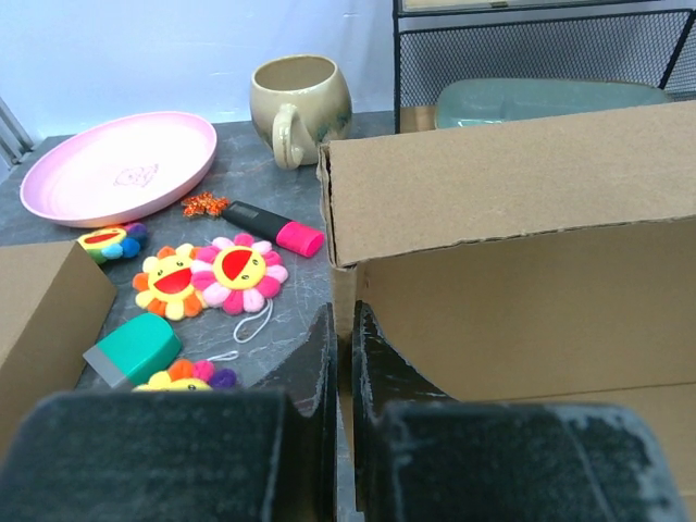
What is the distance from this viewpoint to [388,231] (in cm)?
10.7

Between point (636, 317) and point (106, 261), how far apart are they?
1.293ft

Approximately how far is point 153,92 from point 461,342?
0.525m

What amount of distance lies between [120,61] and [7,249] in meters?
0.320

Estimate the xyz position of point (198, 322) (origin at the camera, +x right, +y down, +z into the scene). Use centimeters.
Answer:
(-11.7, 4.5, 32.0)

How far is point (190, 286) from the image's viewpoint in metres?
0.324

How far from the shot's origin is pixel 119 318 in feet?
1.084

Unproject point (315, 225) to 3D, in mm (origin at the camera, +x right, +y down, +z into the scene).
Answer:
(-34, -33, 384)

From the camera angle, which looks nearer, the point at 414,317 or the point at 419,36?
the point at 414,317

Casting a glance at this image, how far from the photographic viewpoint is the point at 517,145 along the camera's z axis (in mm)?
126

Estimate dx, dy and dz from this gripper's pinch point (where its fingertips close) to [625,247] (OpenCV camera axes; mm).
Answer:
(116, -25, 28)

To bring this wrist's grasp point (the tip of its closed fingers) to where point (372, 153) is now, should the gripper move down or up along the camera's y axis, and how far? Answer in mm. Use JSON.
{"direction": "up", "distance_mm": 52}

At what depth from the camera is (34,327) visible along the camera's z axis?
257 mm

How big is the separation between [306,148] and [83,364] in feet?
0.845

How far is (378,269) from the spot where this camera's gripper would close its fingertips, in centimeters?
3.0

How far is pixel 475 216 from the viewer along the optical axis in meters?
0.107

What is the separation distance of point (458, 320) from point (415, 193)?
0.093 meters

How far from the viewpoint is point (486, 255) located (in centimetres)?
17.3

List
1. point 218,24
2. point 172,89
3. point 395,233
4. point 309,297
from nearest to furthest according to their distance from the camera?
point 395,233 < point 309,297 < point 218,24 < point 172,89

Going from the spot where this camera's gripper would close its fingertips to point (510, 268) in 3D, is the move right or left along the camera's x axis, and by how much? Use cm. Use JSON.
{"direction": "right", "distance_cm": 6.7}

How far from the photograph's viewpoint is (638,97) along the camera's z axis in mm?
415

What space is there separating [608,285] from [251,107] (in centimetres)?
34.8

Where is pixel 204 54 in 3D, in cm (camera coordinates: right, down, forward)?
(-17.8, -24.9, 50.6)

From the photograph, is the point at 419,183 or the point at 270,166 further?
the point at 270,166

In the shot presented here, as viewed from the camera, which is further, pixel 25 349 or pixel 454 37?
pixel 454 37

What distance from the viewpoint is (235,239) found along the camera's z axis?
34.7cm

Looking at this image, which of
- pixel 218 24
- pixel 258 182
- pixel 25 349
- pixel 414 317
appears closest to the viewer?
pixel 414 317
